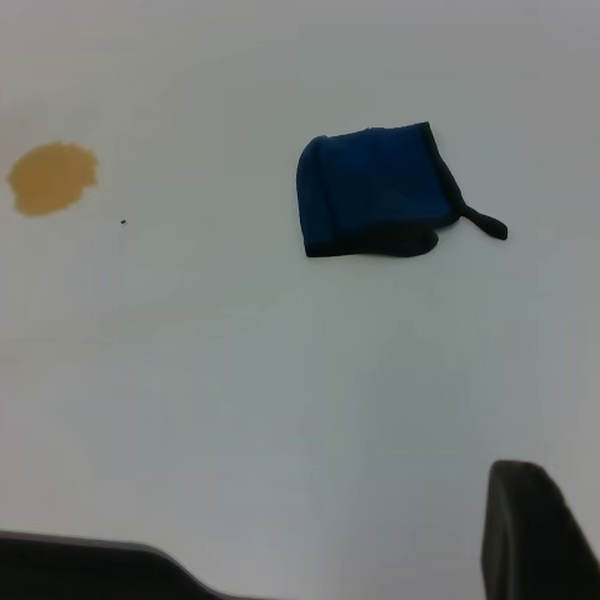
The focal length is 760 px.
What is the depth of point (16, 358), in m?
0.533
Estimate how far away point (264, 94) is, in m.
0.674
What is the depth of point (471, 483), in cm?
48.4
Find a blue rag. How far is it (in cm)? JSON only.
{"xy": [380, 191], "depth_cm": 59.6}
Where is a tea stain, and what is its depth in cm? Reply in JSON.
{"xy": [54, 179], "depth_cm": 62.2}
